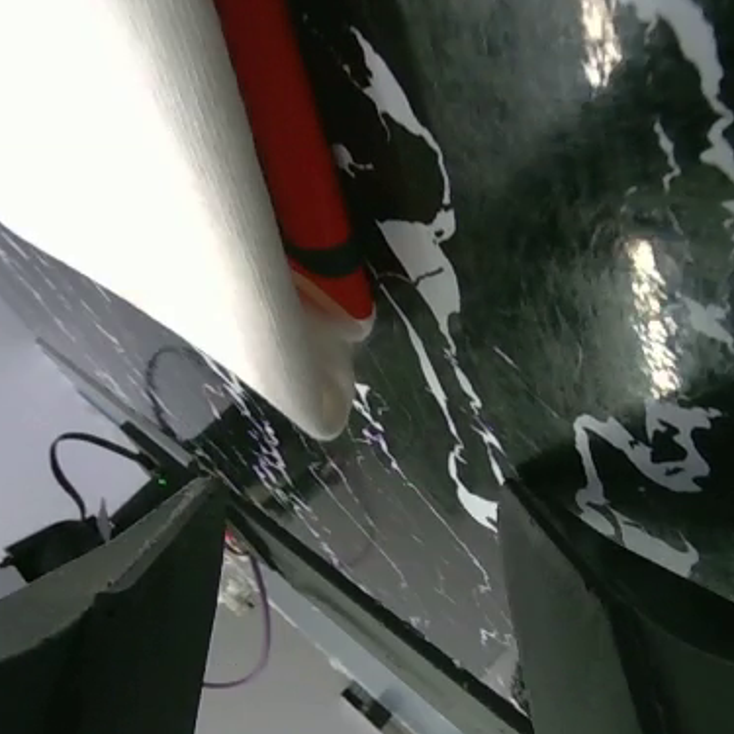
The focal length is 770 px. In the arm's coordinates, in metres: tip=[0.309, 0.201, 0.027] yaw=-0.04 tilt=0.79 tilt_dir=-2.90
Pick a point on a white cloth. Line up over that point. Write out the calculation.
White cloth: at (51, 49)
Going straight down, the gripper lands at: (434, 419)
Gap right in the image ≈ -0.055 m
Gap up in the image ≈ 0.072 m
Image right, in the arm's axes = (cos(yaw), sin(yaw)) = (cos(-0.04), sin(-0.04)) = (0.999, -0.040)
Image up, in the arm's axes = (-sin(yaw), cos(yaw)) = (0.040, 0.999)
Move = gap right · image right + gap up · image up = -0.055 · (0.999, -0.040) + 0.072 · (0.040, 0.999) = (-0.052, 0.074) m
New position = tip + move = (0.309, 0.201) + (-0.052, 0.074) = (0.257, 0.275) m
Length of the move = √((-0.052)² + 0.074²) = 0.090 m
Already lined up (within 0.02 m)? 0.090 ≥ 0.02, so no
